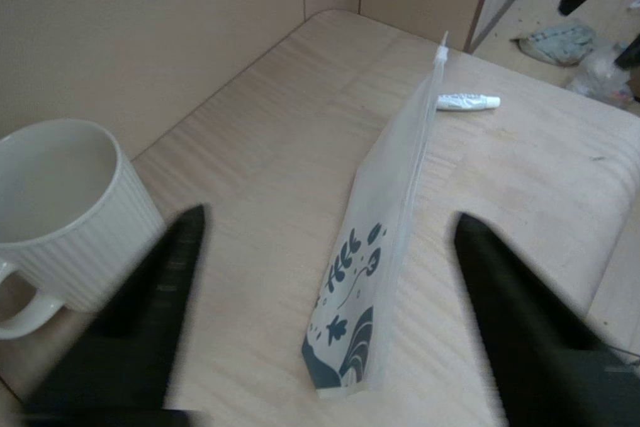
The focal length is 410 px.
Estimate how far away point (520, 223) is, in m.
0.303
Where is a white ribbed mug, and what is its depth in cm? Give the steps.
Pixel: (54, 208)
Opposite edges: (16, 131), (75, 310)
Span in the image = √((75 − 16)² + (310 − 131)²) = 188 px
Real span ≈ 11.3 cm
Depth = focal length × real span ÷ span in the image = 410 × 11.3 ÷ 188 = 24.6 cm
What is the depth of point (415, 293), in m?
0.278
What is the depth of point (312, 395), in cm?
24.8
